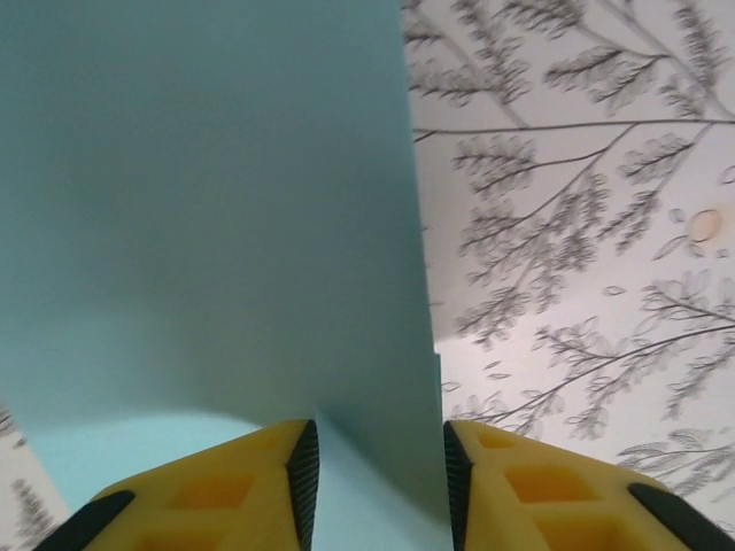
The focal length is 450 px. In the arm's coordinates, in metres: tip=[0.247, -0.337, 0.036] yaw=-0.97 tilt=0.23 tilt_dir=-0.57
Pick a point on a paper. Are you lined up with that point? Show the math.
Paper: at (207, 230)
Going straight down, the gripper lands at: (361, 385)
Offset right in the picture: about -0.031 m
Offset up in the picture: about 0.043 m
Picture right, in the arm's axes = (cos(yaw), sin(yaw)) = (cos(-0.97), sin(-0.97)) = (0.565, -0.825)
Picture up, in the arm's axes = (-sin(yaw), cos(yaw)) = (0.825, 0.565)
Move = offset right * picture right + offset up * picture up = -0.031 * (0.565, -0.825) + 0.043 * (0.825, 0.565) = (0.018, 0.050) m
Goal = tip + move = (0.247, -0.337) + (0.018, 0.050) = (0.265, -0.287) m
Distance to move = sqrt(0.018^2 + 0.050^2) = 0.053 m
Lined up (within 0.02 m)? 0.053 >= 0.02, so no
